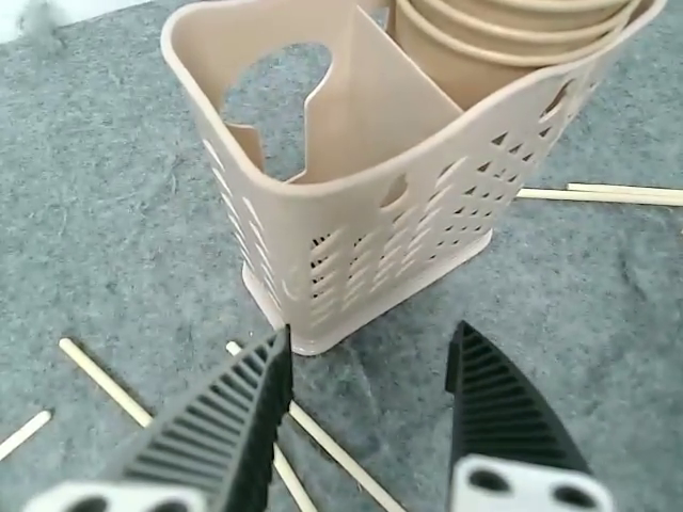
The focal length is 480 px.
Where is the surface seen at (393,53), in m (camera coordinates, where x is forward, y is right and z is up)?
(0.163, 0.018, 0.069)

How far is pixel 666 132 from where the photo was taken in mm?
303

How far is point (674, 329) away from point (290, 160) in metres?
0.23

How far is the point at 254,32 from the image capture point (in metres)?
0.15

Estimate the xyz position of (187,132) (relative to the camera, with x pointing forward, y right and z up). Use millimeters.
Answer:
(306, -97, 79)

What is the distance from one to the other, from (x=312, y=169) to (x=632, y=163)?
0.20m

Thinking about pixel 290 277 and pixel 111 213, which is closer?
pixel 290 277

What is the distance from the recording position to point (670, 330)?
0.829 ft

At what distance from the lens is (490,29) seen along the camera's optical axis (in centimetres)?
13.1

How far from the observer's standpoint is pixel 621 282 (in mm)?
264

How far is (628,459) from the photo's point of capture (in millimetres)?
228

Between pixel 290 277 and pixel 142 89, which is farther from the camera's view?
pixel 142 89

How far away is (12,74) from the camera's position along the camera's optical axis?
1.069ft

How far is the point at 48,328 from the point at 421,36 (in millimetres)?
230

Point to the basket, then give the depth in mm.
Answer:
[353, 257], 166 mm

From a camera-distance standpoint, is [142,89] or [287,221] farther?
[142,89]

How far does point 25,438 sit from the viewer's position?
0.749 ft

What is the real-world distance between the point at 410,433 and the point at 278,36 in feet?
0.59
